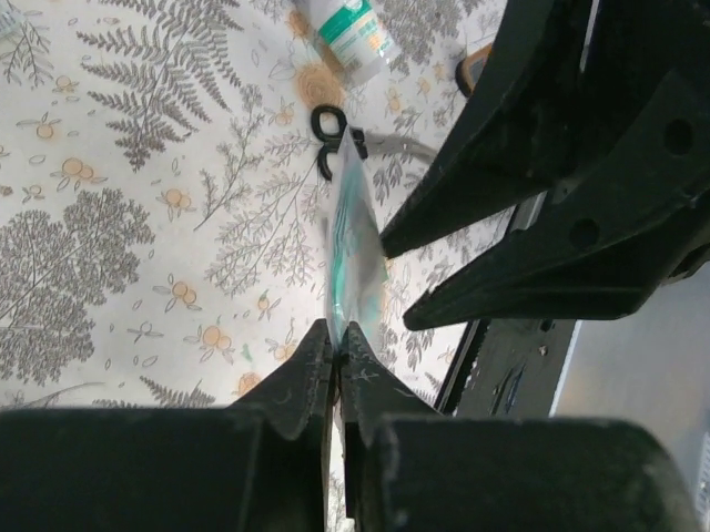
The scene depth at the point at x=537, y=103 is 0.147 m.
As for the point at x=628, y=90 and the point at x=158, y=77, the farther away is the point at x=158, y=77.
Depth comparison of the point at x=527, y=231 and the point at x=14, y=125: the farther is the point at x=14, y=125.
Seen from the camera, the point at x=84, y=251 lies at a depth of 0.276 m.
The camera is separated from the point at x=479, y=167 by 0.165 m.
The distance of the point at x=479, y=167 from the point at x=14, y=125 is about 0.260 m.
The point at x=537, y=103 lies at a distance from the point at x=527, y=231 of about 0.041 m.
